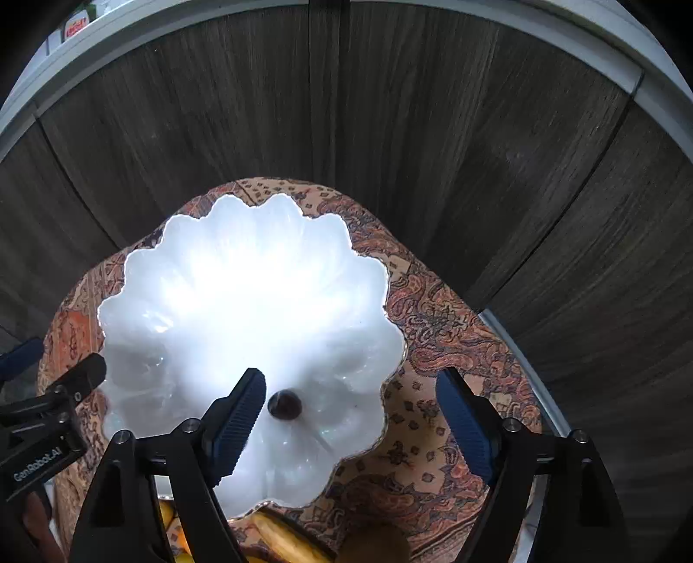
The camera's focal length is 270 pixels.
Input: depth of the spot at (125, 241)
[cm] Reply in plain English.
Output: Depth: 33.2 centimetres.
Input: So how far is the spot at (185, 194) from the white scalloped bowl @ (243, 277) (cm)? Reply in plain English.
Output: I'd say 23.5 centimetres.
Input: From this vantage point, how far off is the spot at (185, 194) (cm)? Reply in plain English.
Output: Approximately 35.5 centimetres.
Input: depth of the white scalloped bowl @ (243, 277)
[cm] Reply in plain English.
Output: The depth is 26.4 centimetres.
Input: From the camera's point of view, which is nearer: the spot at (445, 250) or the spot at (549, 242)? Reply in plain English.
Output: The spot at (549, 242) is closer to the camera.
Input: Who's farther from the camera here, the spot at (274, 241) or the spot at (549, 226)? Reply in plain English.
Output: The spot at (274, 241) sits farther back.
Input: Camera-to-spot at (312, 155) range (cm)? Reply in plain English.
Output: It's roughly 44.8 centimetres from the lens.
